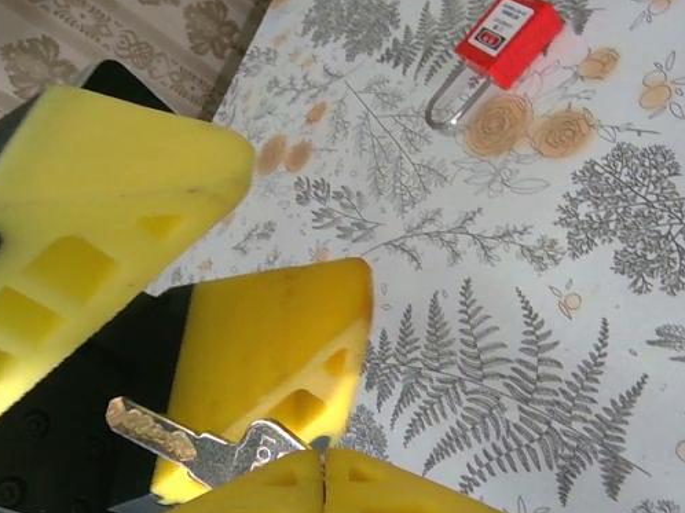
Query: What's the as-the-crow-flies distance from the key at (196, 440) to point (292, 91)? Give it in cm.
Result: Close to 41.5 centimeters.
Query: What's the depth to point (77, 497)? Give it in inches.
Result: It's roughly 4.5 inches from the lens.
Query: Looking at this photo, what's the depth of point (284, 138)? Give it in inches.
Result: Point (284, 138) sits about 18.2 inches away.
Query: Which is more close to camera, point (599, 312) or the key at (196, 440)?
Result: The key at (196, 440), it seems.
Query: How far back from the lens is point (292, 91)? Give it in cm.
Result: About 48.1 centimeters.
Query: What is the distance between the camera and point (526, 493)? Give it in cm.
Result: The depth is 22.7 centimeters.
